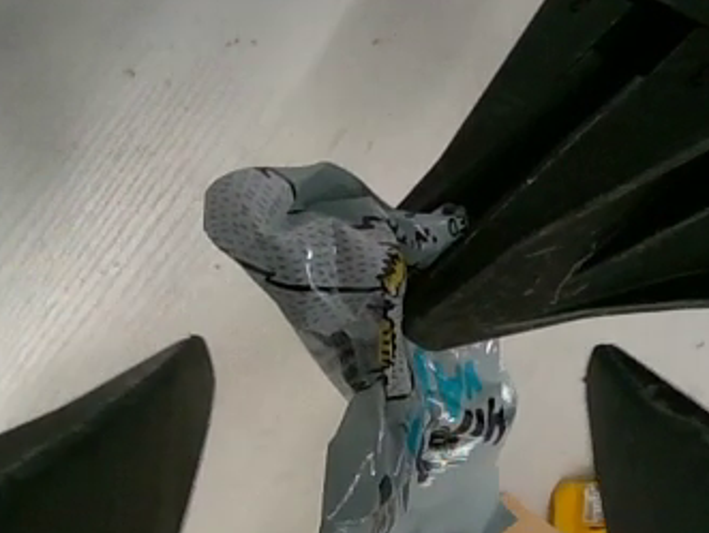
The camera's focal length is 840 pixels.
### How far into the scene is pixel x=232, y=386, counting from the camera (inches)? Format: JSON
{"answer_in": 12.3}

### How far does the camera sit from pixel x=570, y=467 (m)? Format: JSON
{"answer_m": 0.469}

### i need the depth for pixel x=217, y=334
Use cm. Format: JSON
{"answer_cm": 30.0}

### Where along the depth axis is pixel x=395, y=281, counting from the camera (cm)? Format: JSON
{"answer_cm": 15.5}

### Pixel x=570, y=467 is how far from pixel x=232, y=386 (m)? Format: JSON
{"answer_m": 0.241}

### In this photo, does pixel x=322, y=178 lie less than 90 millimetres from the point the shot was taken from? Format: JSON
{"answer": false}

